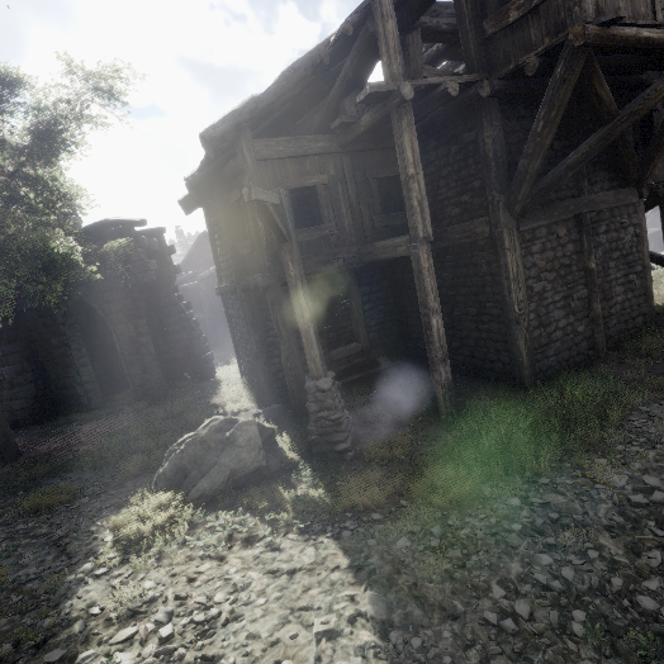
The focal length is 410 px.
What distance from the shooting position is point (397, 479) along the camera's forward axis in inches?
255

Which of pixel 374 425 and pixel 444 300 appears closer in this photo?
pixel 374 425

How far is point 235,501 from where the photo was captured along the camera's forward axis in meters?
6.74

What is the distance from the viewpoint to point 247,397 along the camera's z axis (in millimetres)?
13245

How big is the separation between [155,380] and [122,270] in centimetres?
421

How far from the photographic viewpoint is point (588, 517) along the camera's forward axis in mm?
5146

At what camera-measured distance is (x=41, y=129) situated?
10.6 meters

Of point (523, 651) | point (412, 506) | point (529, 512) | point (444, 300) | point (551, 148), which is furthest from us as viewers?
point (444, 300)

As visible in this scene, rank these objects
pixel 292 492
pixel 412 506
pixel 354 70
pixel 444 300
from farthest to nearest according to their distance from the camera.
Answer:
pixel 444 300 > pixel 354 70 > pixel 292 492 > pixel 412 506

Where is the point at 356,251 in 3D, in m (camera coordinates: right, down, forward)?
(0.64, -2.04, 10.39)

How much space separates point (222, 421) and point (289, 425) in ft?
7.49

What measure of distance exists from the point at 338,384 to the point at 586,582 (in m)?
5.06

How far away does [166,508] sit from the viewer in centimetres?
679

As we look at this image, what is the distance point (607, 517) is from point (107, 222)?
635 inches

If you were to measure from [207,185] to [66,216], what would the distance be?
12416mm

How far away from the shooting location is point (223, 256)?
42.7 ft

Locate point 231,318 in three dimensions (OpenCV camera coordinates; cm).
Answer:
(-342, -43, 1400)

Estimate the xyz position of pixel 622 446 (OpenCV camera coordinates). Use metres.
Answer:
(4.68, 1.85, 6.29)

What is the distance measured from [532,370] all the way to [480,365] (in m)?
1.55

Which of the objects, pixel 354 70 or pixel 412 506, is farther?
pixel 354 70

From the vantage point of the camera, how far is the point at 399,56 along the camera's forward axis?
7718mm

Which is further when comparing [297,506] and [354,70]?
[354,70]

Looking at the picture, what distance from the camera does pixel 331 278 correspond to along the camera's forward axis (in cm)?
1537
